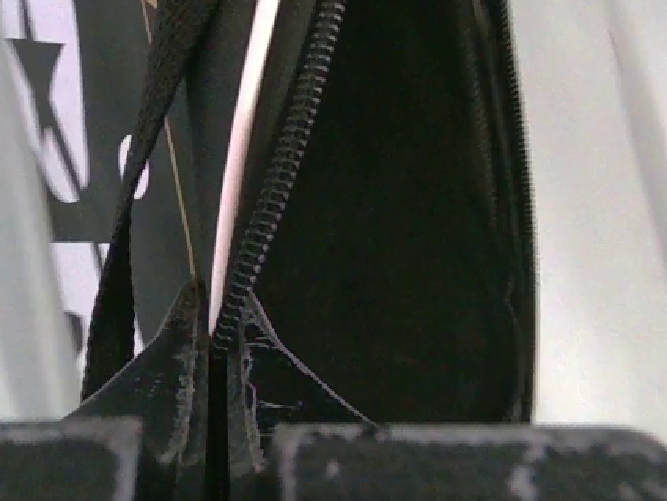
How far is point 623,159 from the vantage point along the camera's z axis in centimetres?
45.6

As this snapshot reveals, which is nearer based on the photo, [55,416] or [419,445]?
[419,445]

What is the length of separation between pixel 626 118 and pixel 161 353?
0.428 meters

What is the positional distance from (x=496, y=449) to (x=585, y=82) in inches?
17.65

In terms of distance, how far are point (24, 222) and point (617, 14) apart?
1.270ft

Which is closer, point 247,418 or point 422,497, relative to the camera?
point 422,497

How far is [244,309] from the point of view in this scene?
115mm

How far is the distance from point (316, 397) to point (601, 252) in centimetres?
39.6

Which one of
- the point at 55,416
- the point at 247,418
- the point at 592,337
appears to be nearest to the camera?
the point at 247,418

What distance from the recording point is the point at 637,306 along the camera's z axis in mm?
460

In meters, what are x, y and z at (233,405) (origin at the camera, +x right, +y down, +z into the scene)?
(-0.013, 0.020, 0.086)

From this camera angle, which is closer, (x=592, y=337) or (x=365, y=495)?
(x=365, y=495)

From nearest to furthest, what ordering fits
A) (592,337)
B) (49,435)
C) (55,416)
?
(49,435), (55,416), (592,337)

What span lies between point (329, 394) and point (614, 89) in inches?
16.64

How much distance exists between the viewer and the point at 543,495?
3.5 cm

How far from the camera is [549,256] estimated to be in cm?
42.8

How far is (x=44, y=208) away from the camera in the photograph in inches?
11.68

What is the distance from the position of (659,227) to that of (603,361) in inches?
3.82

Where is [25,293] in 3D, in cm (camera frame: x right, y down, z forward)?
(-14.0, 2.0, 29.2)

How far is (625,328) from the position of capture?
1.492 feet

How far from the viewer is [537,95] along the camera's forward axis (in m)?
0.426

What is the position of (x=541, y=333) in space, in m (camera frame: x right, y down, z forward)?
(0.121, 0.048, 0.425)

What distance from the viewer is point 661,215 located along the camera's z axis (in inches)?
18.51
